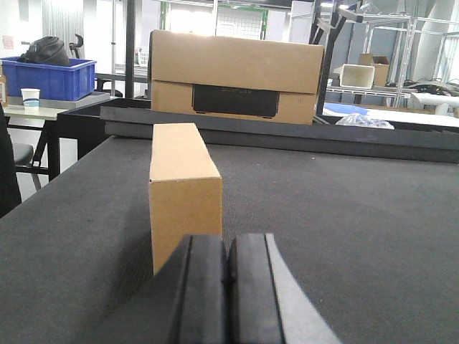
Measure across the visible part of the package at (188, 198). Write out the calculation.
True span ≈ 5.5 cm
Opposite edges: (149, 198), (221, 198)
Apparent span = 221 - 149 = 72 px
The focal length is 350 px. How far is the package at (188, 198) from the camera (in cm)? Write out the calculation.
Distance from the camera = focal length · true span / apparent span = 350 · 5.5 / 72 = 26.7 cm
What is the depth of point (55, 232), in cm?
46.9
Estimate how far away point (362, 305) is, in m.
0.375
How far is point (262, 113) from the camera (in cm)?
101.9
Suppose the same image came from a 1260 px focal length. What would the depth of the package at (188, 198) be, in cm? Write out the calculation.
Distance from the camera = focal length · true span / apparent span = 1260 · 5.5 / 72 = 96.2 cm
